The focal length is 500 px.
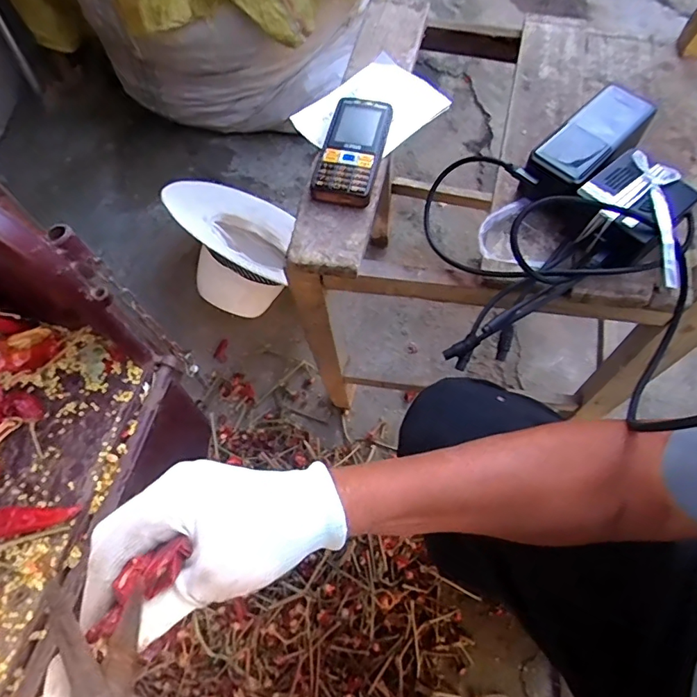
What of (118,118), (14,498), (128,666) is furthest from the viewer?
(118,118)

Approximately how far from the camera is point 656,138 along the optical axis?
18.88 inches

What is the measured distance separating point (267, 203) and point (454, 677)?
0.85 meters

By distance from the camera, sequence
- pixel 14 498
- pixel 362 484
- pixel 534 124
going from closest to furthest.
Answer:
pixel 362 484
pixel 14 498
pixel 534 124

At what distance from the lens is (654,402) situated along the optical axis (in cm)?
81.3

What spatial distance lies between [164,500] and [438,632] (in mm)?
568

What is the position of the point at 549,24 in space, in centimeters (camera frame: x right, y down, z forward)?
(21.4, -34.4, 53.3)

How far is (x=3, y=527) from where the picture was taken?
0.40 meters

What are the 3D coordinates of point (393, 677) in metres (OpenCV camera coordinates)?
(0.059, 0.434, 0.660)

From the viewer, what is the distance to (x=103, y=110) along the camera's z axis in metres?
1.10

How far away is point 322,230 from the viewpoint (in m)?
0.47

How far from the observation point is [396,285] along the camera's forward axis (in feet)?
1.55

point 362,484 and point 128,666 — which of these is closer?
point 128,666

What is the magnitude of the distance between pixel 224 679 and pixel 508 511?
52.9 centimetres

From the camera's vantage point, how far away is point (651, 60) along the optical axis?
50.9cm

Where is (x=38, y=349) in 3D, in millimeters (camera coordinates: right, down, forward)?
(-289, 1, 468)

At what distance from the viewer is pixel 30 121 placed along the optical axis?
3.860 ft

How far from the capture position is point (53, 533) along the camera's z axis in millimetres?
409

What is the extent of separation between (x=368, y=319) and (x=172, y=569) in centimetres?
70.1

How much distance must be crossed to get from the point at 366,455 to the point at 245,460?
0.19 m

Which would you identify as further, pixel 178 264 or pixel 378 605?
pixel 178 264

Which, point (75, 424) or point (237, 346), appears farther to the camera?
point (237, 346)

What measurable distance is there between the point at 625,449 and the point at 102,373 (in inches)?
17.07
